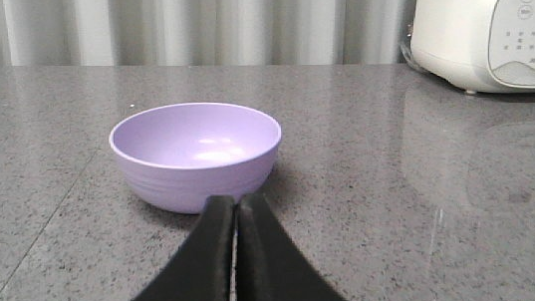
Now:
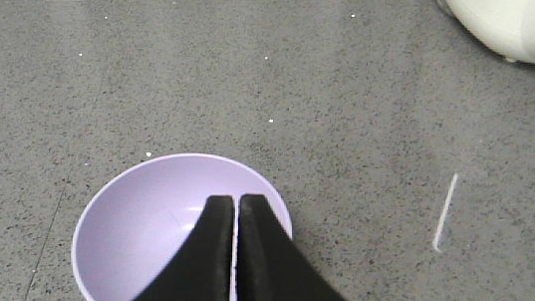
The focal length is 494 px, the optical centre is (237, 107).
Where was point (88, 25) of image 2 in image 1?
[118, 74]
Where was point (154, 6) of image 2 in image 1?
[173, 71]
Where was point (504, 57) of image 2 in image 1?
[465, 90]
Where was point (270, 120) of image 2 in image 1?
hidden
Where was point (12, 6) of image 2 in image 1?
[55, 66]
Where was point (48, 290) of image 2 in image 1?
[79, 195]
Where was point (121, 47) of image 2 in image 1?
[144, 84]
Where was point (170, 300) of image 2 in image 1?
on the gripper
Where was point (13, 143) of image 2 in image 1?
[53, 128]
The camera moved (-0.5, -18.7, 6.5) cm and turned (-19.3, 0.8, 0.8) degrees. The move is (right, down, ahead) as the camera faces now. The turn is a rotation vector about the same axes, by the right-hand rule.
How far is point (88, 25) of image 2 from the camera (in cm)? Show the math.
In image 1: (118, 74)
Lens distortion: small
Without the rotation = (118, 74) rotated by (19.3, -0.8, -0.8) degrees = (98, -102)
Parallax in y = -102 - 25 = -127 px
Pixels from centre = -102 - 107 = -209 px
Depth = (focal length · move down - pixels from centre · move ahead) / parallax = (494 · (-18.7) - (-209) · 6.5) / (-127) = (-9237.8 - (-1358.5)) / (-127) = -7879.3 / (-127) = 62.0 cm
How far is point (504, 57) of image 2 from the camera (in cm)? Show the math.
In image 1: (465, 90)
Lens distortion: small
Without the rotation = (465, 90) rotated by (19.3, -0.8, -0.8) degrees = (471, -88)
Parallax in y = -88 - 57 = -145 px
Pixels from centre = -88 - 107 = -195 px
Depth = (focal length · move down - pixels from centre · move ahead) / parallax = (494 · (-18.7) - (-195) · 6.5) / (-145) = (-9237.8 - (-1267.5)) / (-145) = -7970.3 / (-145) = 55.0 cm
